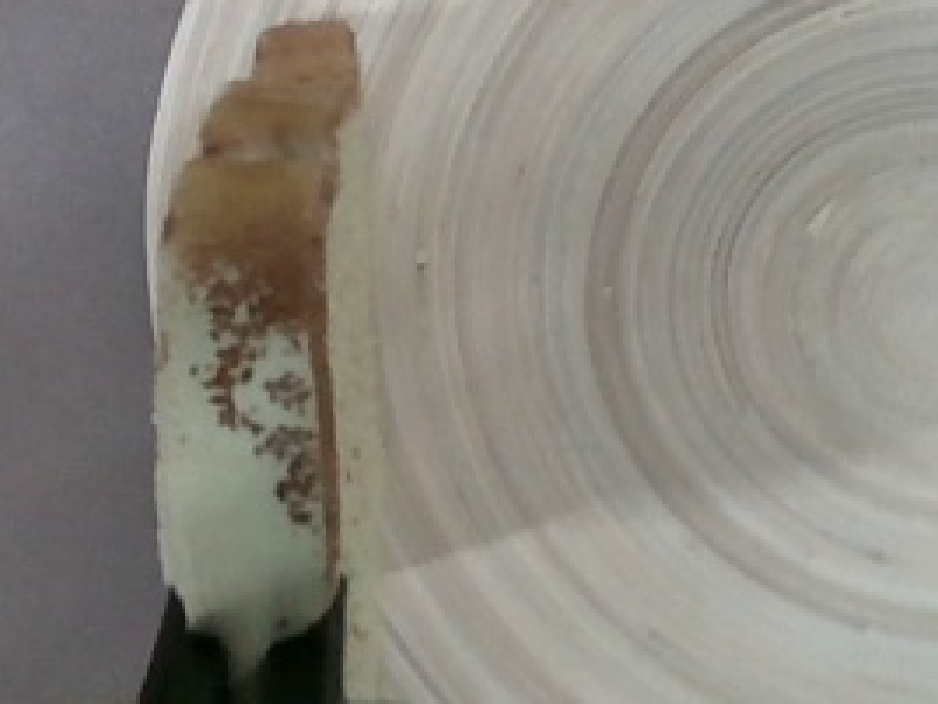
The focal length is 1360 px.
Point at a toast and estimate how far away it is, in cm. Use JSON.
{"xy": [257, 362], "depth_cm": 13.6}
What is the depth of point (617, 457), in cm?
28.1
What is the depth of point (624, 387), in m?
0.278
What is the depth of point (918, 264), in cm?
25.4
